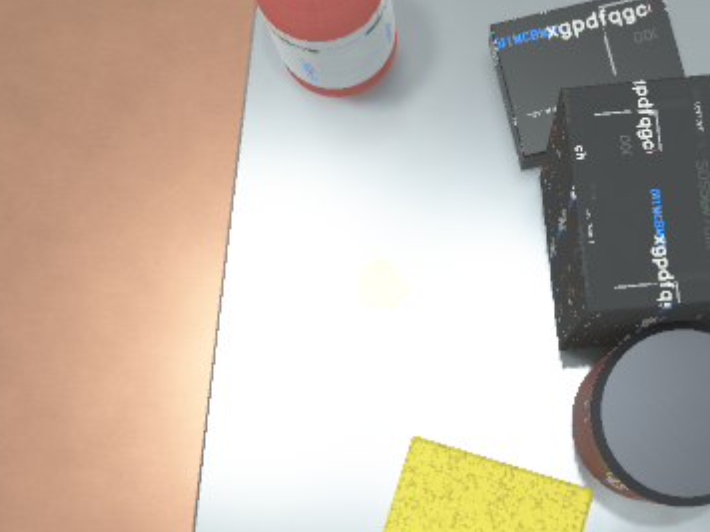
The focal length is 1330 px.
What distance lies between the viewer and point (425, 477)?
0.594 m

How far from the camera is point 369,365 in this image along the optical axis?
64.3 cm

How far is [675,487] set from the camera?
1.690ft

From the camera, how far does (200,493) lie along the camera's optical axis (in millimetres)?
641

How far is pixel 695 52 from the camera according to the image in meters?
0.653

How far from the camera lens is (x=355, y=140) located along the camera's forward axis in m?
0.661

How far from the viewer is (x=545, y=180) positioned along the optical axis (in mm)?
616

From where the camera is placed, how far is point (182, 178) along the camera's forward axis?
56.19 inches

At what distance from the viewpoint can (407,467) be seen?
0.595 meters

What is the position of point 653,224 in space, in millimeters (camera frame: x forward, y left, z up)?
(489, -110, 16)
